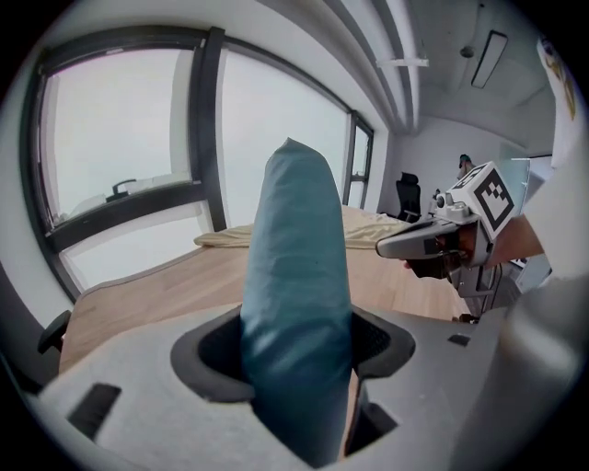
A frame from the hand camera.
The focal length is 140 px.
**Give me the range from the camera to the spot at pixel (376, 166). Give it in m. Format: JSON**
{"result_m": 2.219}

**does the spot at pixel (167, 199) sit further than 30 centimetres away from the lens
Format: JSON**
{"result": true}

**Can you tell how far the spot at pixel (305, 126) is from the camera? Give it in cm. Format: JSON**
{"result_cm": 103.1}

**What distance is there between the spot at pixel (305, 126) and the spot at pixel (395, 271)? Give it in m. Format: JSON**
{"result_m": 1.274}

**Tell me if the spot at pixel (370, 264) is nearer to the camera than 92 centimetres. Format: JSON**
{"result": true}

